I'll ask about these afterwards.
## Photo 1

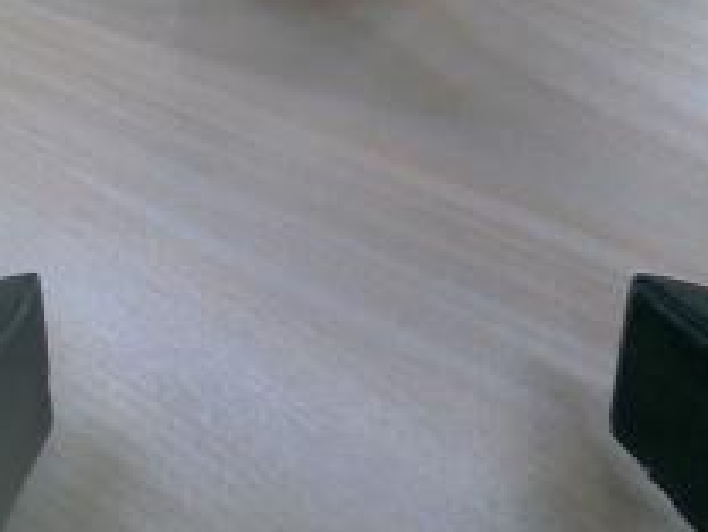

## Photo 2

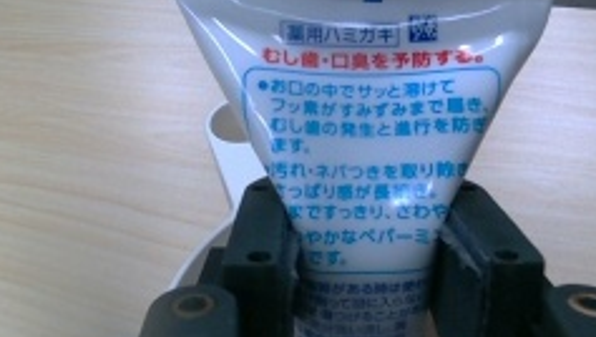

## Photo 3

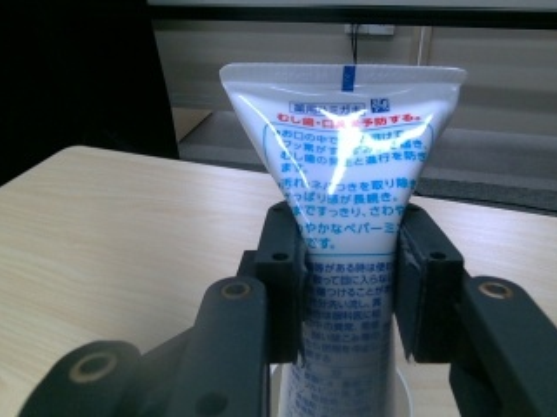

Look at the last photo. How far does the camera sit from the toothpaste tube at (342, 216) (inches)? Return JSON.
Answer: {"result_in": 3.4}
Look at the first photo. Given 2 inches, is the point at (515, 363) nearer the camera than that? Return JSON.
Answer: {"result": false}
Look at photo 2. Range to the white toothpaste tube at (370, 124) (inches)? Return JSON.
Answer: {"result_in": 3.4}
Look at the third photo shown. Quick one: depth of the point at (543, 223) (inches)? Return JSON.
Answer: {"result_in": 15.8}
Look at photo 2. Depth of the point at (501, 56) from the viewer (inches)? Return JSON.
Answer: {"result_in": 3.3}
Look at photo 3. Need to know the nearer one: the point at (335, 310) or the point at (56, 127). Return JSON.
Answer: {"result": "point at (335, 310)"}
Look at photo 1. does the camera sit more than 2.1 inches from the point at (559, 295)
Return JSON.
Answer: {"result": true}
